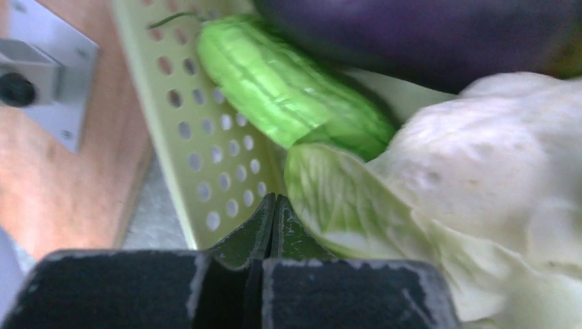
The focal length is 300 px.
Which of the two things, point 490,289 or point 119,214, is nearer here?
point 490,289

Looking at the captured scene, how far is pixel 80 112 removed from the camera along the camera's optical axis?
0.787 ft

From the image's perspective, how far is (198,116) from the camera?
0.494ft

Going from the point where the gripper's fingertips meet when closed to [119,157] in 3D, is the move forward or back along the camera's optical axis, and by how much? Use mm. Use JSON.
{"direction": "forward", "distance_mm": 91}

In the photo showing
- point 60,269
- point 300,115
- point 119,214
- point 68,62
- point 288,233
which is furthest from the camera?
point 119,214

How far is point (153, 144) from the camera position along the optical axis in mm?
231

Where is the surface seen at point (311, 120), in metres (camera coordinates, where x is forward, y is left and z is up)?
(0.142, -0.010, 0.022)

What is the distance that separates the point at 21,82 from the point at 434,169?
269 millimetres

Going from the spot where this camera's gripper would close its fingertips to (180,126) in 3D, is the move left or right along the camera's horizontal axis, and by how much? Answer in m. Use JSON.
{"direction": "left", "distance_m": 0.046}

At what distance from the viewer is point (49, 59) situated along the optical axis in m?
0.23

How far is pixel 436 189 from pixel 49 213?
360 millimetres

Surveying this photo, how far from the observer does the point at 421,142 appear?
11.6 cm

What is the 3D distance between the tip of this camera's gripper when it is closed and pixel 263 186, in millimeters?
40

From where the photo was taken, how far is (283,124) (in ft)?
0.48

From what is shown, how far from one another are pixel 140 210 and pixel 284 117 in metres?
0.19

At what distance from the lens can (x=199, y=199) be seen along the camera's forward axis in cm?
14.4

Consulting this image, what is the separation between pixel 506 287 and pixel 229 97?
0.461 feet

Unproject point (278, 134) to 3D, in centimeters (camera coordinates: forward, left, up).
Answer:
(14.8, 0.6, 1.6)

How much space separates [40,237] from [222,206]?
29.3 cm

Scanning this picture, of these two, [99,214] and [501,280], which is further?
[99,214]

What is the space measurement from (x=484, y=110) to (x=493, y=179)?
2.7cm

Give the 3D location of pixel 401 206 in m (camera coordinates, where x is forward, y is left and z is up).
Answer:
(0.111, -0.042, -0.015)

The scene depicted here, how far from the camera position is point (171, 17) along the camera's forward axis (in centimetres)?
14.4

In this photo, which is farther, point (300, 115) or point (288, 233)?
point (300, 115)

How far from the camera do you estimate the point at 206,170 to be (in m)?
0.15

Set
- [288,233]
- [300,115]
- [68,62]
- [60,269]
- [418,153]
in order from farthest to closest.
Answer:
[68,62] → [300,115] → [418,153] → [288,233] → [60,269]

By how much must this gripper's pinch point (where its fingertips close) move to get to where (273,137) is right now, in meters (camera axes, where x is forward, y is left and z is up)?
(0.002, 0.002, 0.032)
